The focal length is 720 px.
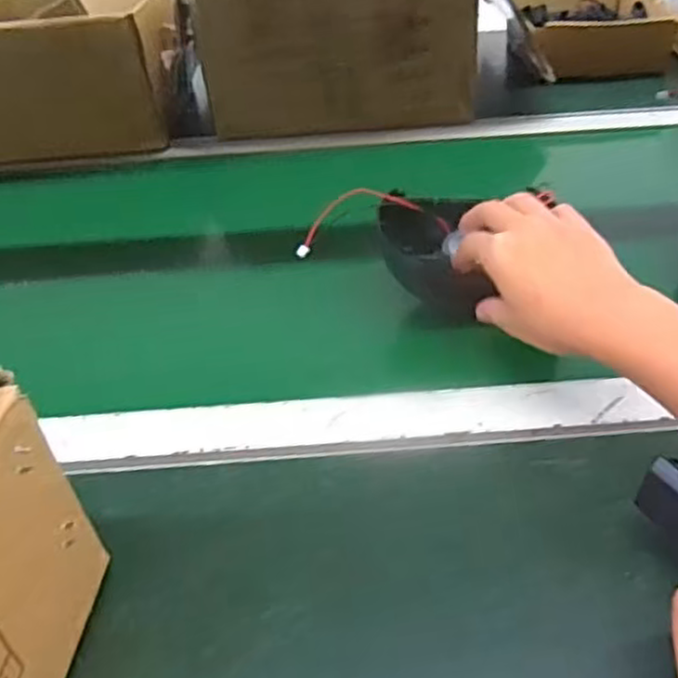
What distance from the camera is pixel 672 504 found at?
32.5 cm

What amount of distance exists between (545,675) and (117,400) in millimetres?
711

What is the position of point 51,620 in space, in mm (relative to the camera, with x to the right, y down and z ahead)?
(-121, 120, 329)

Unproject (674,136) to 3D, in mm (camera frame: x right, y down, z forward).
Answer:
(378, -228, 762)

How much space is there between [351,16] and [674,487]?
23.03 inches

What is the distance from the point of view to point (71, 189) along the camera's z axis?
829 mm

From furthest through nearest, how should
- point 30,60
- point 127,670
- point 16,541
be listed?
point 30,60
point 127,670
point 16,541

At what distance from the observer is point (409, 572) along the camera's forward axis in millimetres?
361

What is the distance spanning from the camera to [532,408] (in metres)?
0.435

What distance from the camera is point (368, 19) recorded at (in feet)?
2.379

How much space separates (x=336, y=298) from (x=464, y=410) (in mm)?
492

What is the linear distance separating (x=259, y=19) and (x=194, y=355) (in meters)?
0.406

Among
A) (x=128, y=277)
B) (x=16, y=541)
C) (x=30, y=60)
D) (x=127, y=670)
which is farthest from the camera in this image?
(x=128, y=277)

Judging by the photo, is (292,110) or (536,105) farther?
(536,105)

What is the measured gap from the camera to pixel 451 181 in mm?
889

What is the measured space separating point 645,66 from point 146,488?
84.5 centimetres

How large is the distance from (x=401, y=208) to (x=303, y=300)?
0.417 m

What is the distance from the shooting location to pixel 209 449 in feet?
1.445

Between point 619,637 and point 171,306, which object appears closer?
point 619,637

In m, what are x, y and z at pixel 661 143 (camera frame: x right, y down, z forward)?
(0.368, -0.224, 0.774)

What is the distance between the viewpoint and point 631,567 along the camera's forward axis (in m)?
0.344

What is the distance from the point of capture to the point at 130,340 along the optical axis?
91.1 centimetres

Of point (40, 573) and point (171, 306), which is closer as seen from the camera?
point (40, 573)
